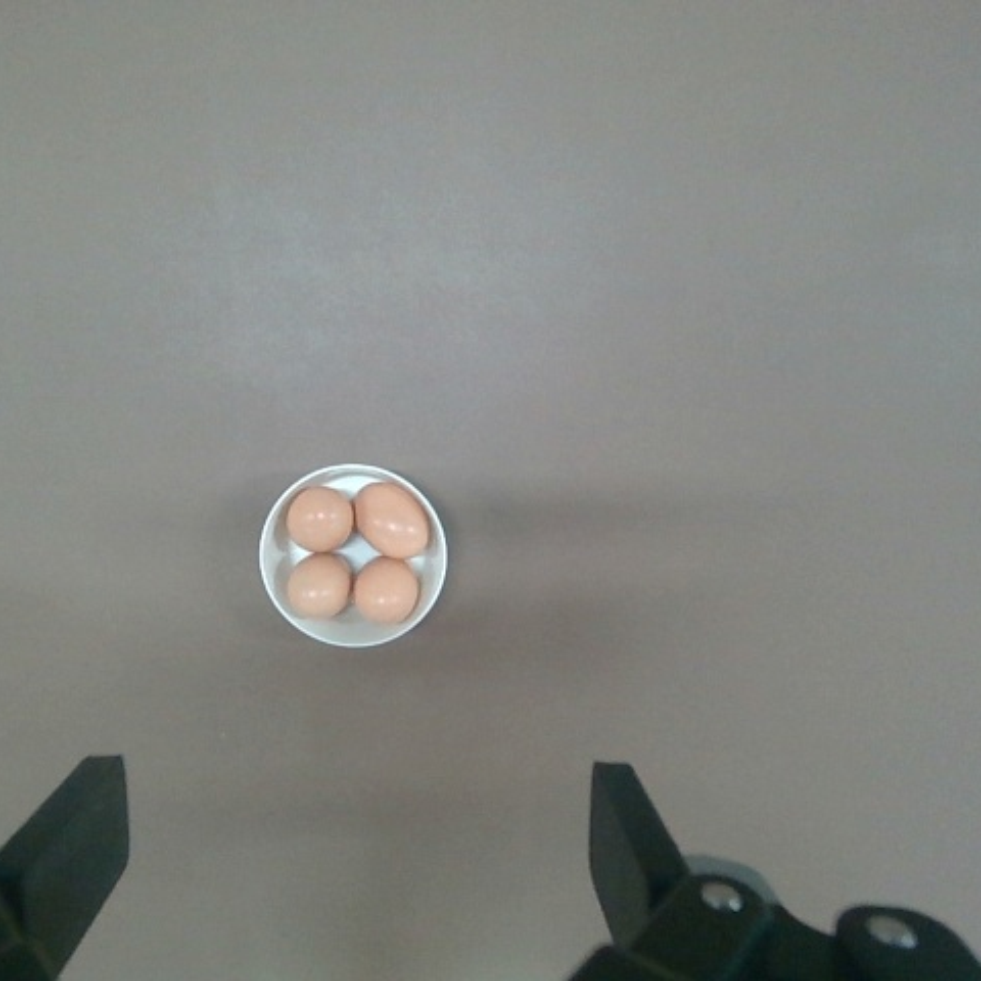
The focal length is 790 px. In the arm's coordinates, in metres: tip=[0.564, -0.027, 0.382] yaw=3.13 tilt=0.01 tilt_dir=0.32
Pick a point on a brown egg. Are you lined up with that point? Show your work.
Brown egg: pixel (393, 520)
Where the gripper would land: (399, 524)
Error right in the image ≈ -0.003 m
Error up in the image ≈ 0.003 m
Image right, in the arm's axes = (cos(yaw), sin(yaw)) = (cos(3.13), sin(3.13)) = (-1.000, 0.012)
Image up, in the arm's axes = (-sin(yaw), cos(yaw)) = (-0.012, -1.000)
Move = error right × image right + error up × image up = -0.003 × (-1.000, 0.012) + 0.003 × (-0.012, -1.000) = (0.003, -0.003) m
Goal = tip + move = (0.564, -0.027) + (0.003, -0.003) = (0.567, -0.030) m
Distance to move = √(0.003² + (-0.003)²) = 0.004 m
Lined up (within 0.02 m)? 0.004 < 0.02, so yes
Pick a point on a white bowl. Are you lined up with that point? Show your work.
White bowl: pixel (278, 552)
Where the gripper would land: (399, 524)
Error right in the image ≈ -0.079 m
Error up in the image ≈ -0.019 m
Image right, in the arm's axes = (cos(yaw), sin(yaw)) = (cos(3.13), sin(3.13)) = (-1.000, 0.012)
Image up, in the arm's axes = (-sin(yaw), cos(yaw)) = (-0.012, -1.000)
Move = error right × image right + error up × image up = -0.079 × (-1.000, 0.012) + (-0.019) × (-0.012, -1.000) = (0.079, 0.018) m
Goal = tip + move = (0.564, -0.027) + (0.079, 0.018) = (0.643, -0.009) m
Distance to move = √(0.079² + 0.018²) = 0.081 m
Lined up (within 0.02 m)? 0.081 ≥ 0.02, so no
